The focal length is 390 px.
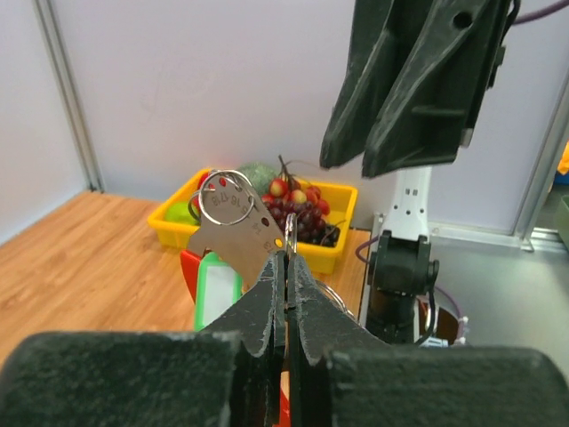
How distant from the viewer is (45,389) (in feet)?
0.10

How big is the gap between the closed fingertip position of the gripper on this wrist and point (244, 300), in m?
0.05

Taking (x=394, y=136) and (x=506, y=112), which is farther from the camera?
(x=506, y=112)

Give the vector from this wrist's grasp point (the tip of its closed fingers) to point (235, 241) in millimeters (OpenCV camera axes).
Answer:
(-21, -7, 10)

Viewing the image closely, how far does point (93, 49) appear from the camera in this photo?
0.84 meters

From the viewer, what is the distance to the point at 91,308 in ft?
2.01

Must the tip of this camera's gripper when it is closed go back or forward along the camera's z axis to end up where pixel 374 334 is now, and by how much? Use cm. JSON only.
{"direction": "forward", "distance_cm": 41.4}

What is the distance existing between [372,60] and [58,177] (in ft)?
3.07

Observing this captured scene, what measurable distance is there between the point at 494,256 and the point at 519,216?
0.11 meters

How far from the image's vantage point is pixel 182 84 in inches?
32.72

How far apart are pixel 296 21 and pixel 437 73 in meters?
0.63

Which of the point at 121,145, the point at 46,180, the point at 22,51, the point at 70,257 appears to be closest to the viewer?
the point at 70,257

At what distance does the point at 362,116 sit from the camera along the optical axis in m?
0.17

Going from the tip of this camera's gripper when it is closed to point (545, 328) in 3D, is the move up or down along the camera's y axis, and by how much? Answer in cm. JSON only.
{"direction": "down", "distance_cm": 15.5}

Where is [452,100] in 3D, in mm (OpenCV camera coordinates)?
(79, -53, 180)

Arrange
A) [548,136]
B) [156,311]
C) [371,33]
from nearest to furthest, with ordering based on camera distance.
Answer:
1. [371,33]
2. [156,311]
3. [548,136]

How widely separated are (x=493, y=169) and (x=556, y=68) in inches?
7.71

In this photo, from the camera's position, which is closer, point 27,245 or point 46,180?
point 27,245

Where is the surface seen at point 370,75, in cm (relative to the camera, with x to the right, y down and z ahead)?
(3.7, -6.0, 16.6)

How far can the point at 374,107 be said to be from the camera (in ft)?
0.58

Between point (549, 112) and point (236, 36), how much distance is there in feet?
1.94

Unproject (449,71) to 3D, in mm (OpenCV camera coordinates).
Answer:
(76, -66, 176)

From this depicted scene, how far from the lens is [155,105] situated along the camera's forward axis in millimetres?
873

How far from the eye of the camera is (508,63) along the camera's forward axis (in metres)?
0.64

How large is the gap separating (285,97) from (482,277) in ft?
1.66

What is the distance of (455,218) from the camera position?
0.81 metres

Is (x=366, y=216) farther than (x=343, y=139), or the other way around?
(x=366, y=216)
